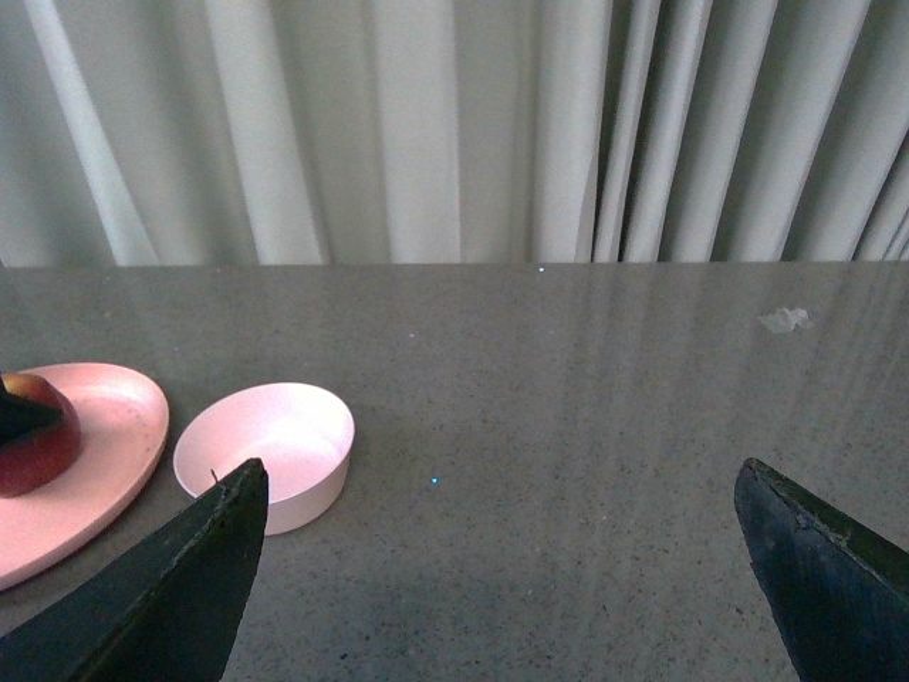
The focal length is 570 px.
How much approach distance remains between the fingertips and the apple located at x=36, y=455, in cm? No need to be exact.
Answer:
23 centimetres
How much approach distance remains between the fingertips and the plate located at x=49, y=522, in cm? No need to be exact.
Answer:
19 centimetres
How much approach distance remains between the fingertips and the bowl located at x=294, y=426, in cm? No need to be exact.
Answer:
28 centimetres
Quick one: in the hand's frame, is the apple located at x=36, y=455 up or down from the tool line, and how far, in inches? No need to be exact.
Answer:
down 8 inches
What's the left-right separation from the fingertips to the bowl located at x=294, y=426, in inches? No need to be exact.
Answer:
left 5 inches
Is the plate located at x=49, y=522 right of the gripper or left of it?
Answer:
left
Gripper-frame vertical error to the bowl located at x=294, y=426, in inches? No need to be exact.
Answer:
down 8 inches
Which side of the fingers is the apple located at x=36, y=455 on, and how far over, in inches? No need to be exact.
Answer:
left 12 inches
